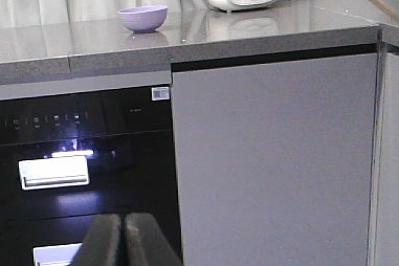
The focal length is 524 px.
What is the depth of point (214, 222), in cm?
132.2
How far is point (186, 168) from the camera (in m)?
1.273
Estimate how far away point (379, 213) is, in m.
1.261
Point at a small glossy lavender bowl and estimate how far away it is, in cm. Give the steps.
Pixel: (143, 18)
Edge pixels: (120, 19), (166, 19)
Span in pixels = 166 − 120 = 46 px
Real span ≈ 11.7 cm
Distance = focal length × real span / span in pixels = 524 × 11.7 / 46 = 133.3 cm
